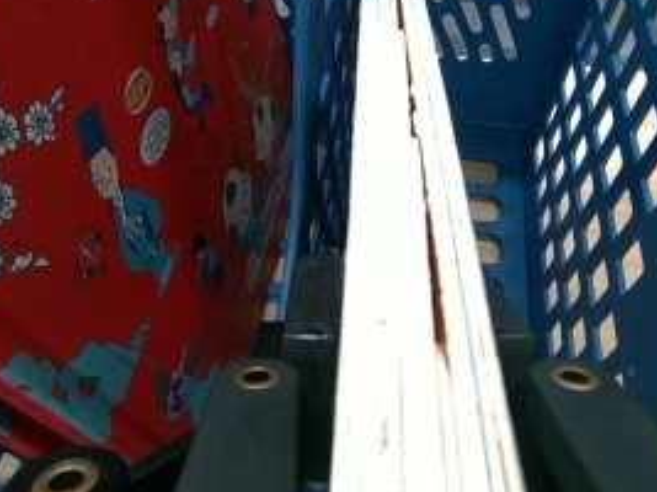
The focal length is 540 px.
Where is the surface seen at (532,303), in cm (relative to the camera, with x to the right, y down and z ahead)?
(8.2, 2.3, 21.1)

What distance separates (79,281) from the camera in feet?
0.342

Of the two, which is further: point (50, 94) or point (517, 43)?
point (517, 43)

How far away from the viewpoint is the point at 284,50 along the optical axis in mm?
228

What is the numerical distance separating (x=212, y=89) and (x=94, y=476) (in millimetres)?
123

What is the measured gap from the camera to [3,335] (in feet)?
0.282

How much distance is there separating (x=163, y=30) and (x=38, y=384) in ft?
0.281

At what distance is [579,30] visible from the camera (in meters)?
0.198

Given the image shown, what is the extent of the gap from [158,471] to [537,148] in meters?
0.216

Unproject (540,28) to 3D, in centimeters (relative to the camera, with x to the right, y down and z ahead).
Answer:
(8.6, -8.9, 21.7)

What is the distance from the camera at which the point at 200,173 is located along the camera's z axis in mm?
154

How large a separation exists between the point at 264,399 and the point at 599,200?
0.434ft

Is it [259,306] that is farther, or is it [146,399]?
[259,306]

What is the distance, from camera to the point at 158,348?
0.135 m

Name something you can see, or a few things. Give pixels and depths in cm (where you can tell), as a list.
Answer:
- thin book [404,247]
- cartoon cover [62,173]: 9.8 cm

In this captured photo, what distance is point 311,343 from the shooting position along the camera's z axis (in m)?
0.079

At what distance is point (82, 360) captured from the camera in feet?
0.347
